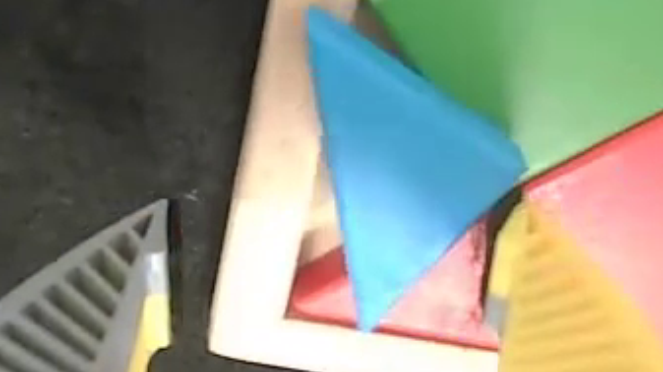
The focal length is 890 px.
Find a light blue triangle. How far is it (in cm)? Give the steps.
Location: (404, 152)
Endpoints: (332, 170), (505, 134)
Size in pixels = sqrt((505 - 332)^2 + (170 - 134)^2) = 177 px
True size ≈ 2.4 cm
Distance from the camera = focal length * true size / size in pixels = 890 * 2.4 / 177 = 12.1 cm
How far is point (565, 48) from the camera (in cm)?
12.0
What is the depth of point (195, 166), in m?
0.134
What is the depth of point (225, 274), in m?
0.136
